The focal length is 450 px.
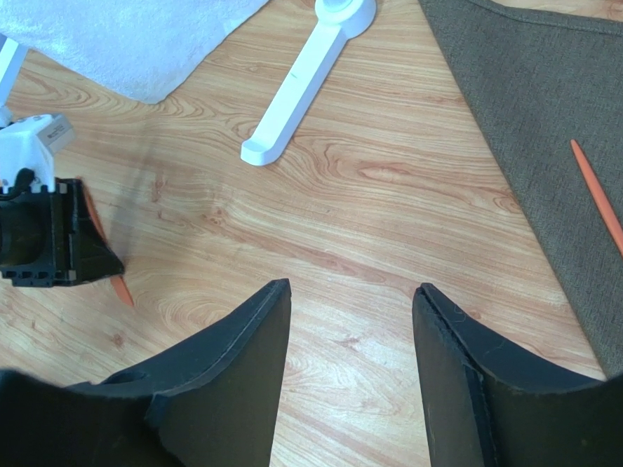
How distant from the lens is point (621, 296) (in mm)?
316

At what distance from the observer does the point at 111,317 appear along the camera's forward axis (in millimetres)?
512

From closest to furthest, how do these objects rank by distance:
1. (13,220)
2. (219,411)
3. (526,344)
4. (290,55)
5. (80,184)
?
(219,411), (526,344), (13,220), (80,184), (290,55)

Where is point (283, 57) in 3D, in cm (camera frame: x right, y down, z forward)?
(-2.9, -19.0, 49.4)

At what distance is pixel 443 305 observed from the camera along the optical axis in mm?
115

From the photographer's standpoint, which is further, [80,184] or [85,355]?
[85,355]

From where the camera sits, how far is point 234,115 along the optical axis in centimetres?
50.4

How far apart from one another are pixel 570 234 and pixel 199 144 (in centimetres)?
38.5

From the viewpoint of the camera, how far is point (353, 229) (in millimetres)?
417

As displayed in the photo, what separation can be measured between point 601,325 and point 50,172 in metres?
0.475

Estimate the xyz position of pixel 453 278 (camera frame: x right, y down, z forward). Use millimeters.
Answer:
(120, 38, 371)

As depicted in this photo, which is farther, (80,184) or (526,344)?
(80,184)

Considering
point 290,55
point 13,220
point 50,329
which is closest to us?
point 13,220

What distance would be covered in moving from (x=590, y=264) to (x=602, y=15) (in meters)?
0.216

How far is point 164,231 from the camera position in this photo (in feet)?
1.668

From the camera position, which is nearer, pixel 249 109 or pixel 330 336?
pixel 330 336

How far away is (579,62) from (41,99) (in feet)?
2.151

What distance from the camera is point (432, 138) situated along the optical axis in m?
0.405

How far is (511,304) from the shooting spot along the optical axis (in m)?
0.348

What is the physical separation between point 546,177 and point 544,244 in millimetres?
57

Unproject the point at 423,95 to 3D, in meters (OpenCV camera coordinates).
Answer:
(0.106, -0.130, 0.417)

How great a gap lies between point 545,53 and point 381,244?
0.723ft

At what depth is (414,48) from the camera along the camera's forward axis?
432 millimetres
